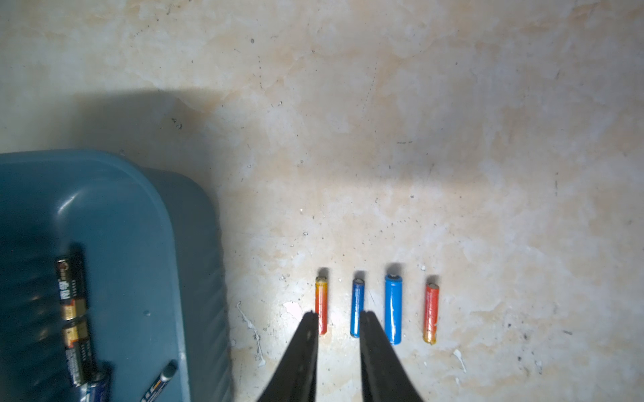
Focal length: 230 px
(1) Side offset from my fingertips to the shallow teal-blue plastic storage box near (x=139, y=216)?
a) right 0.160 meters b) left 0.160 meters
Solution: b) left 0.160 meters
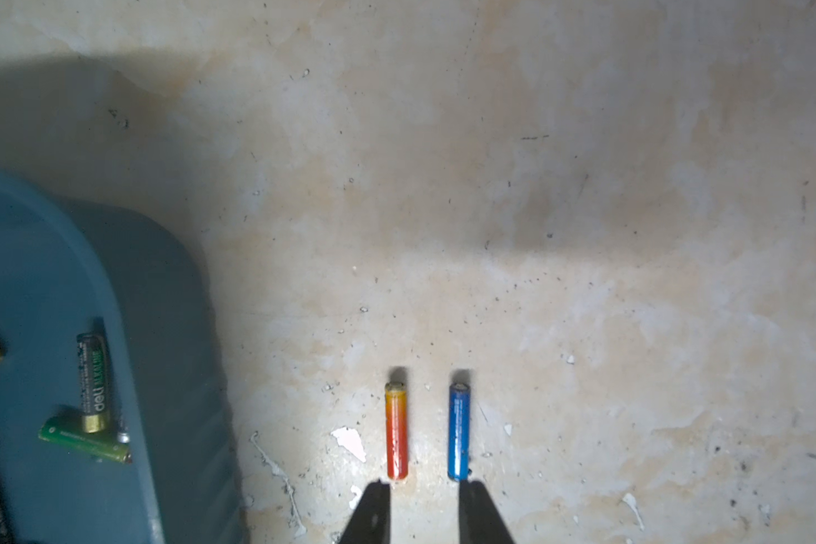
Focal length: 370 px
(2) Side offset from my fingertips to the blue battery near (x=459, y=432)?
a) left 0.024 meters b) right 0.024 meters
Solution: b) right 0.024 meters
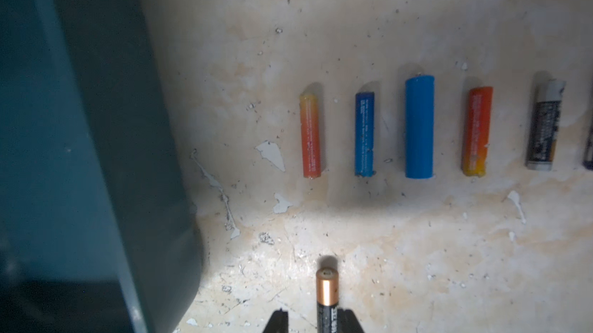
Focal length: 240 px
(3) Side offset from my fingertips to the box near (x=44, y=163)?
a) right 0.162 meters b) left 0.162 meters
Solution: b) left 0.162 meters
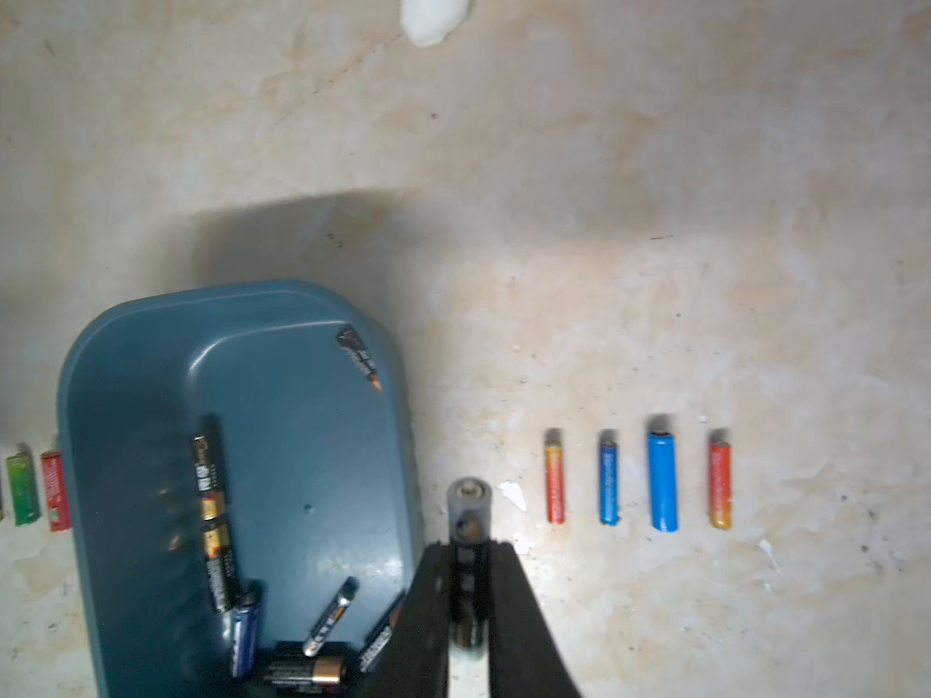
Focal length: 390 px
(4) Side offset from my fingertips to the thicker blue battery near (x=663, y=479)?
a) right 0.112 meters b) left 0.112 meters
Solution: a) right 0.112 meters
